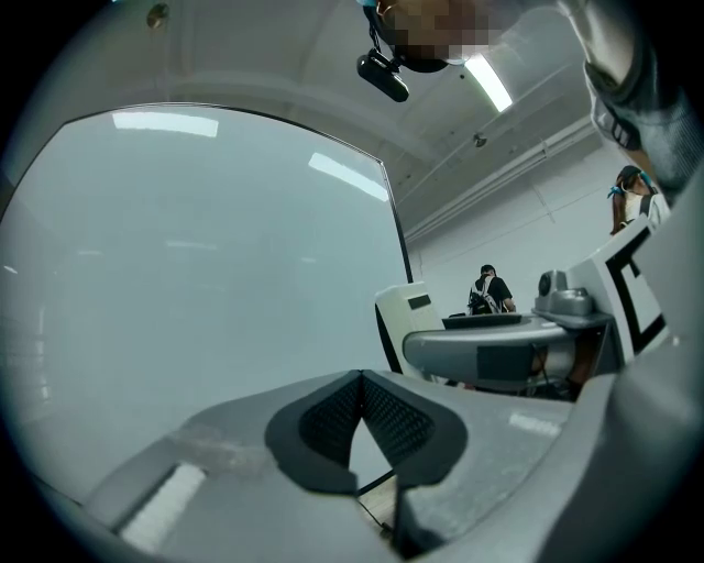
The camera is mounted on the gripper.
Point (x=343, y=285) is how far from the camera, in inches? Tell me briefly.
Point (x=343, y=285) sits 11.5 in from the camera.

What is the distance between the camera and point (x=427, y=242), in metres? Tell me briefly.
Point (x=427, y=242) sits 2.838 m from the camera.

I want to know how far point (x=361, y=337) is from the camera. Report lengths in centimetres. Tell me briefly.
From the lens, point (x=361, y=337) is about 28.8 cm away.

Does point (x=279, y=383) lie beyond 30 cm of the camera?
no

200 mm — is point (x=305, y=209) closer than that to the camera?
no

